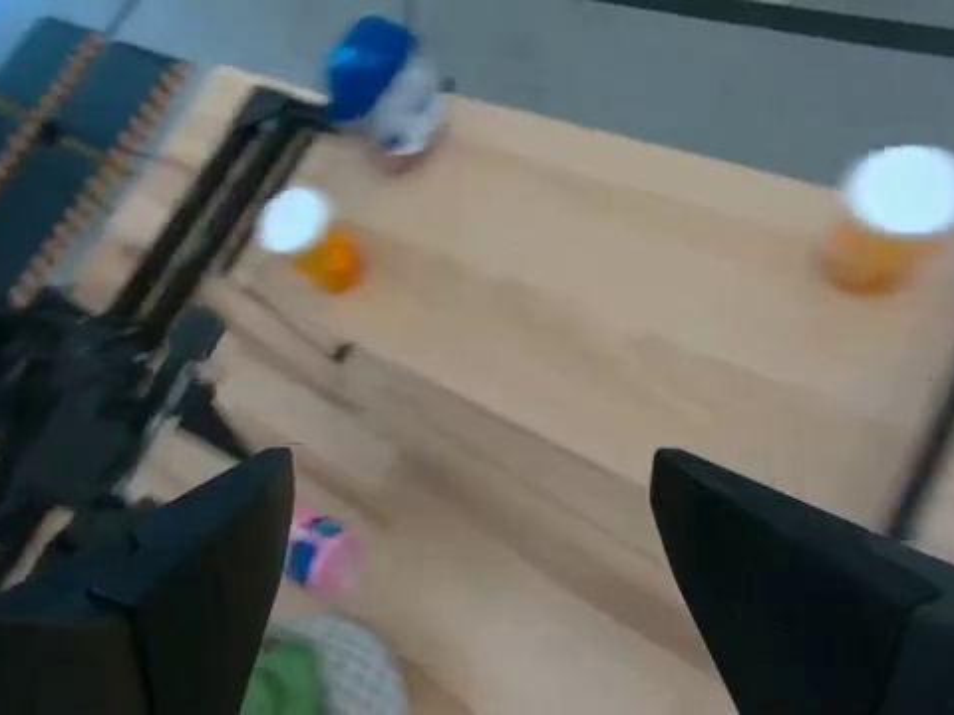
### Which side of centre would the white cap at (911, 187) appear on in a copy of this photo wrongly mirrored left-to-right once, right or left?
left

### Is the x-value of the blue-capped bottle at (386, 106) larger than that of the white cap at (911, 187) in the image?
no

